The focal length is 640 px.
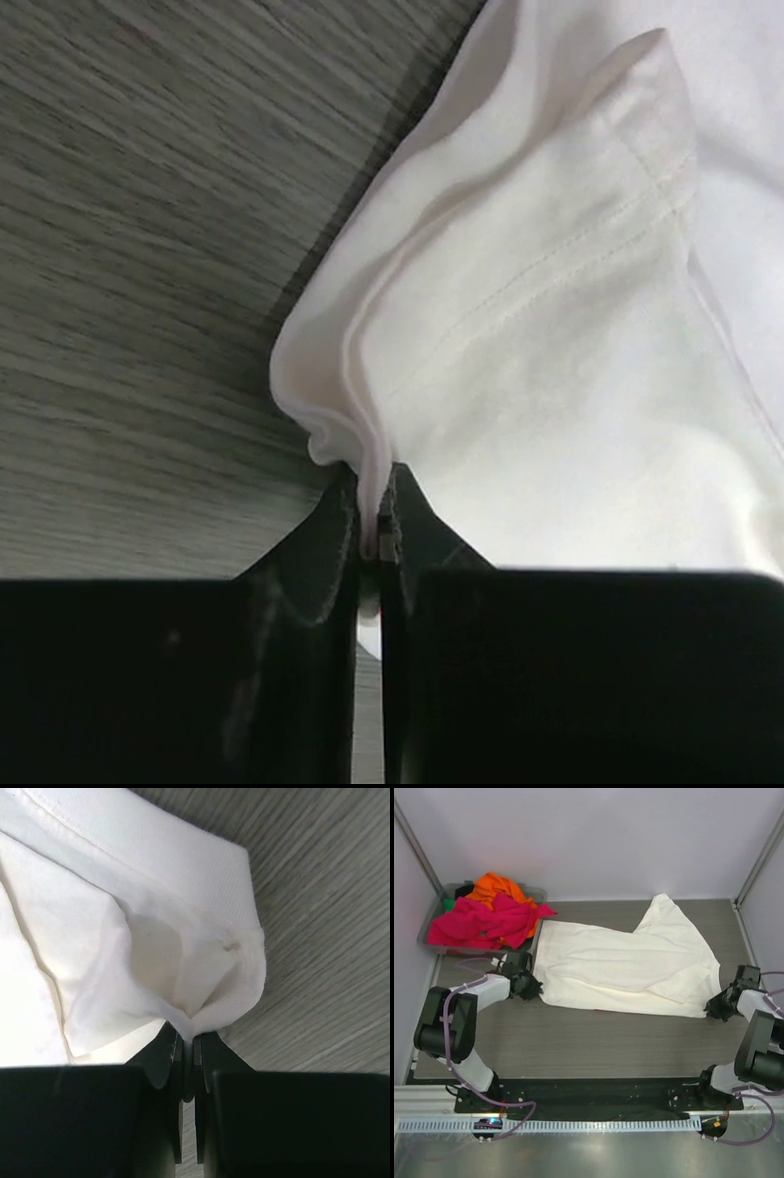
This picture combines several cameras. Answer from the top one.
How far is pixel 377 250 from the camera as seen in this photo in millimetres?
128

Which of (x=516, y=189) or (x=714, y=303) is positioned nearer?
(x=516, y=189)

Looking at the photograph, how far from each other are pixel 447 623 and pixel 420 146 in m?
0.10

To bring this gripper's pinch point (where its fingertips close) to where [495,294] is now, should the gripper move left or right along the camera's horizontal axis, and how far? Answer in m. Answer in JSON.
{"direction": "right", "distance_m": 0.028}

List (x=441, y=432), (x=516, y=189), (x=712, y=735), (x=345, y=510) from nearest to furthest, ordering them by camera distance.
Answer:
(x=712, y=735) < (x=345, y=510) < (x=516, y=189) < (x=441, y=432)

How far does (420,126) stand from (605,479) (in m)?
0.12

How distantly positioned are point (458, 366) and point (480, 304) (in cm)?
1.5

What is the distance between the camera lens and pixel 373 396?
0.456 ft

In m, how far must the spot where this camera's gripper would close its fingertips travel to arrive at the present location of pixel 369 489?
0.02

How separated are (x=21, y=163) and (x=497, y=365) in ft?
0.34

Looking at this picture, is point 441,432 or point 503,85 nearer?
point 503,85

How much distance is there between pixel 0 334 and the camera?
0.349 ft

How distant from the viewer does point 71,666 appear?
3.1cm

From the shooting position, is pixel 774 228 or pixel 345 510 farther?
pixel 774 228

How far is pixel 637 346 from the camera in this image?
0.17 m

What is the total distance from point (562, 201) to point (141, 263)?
8.8 cm

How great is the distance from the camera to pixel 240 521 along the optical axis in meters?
0.14

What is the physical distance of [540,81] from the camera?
4.94 inches

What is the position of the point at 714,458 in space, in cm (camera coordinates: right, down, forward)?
(10.4, 2.1, 20.6)

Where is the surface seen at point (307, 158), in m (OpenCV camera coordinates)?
(-0.015, -0.042, 0.115)

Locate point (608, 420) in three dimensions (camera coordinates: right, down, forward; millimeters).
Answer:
(60, 8, 177)

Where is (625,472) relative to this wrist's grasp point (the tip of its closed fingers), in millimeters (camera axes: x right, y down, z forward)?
(74, 5, 42)

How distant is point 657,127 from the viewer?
14.0 centimetres

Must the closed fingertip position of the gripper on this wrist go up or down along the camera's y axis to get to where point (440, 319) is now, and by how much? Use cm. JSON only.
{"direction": "up", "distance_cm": 3.5}

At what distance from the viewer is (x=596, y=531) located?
199mm

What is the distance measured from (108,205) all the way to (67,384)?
3.3cm

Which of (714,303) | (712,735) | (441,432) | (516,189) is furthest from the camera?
(714,303)
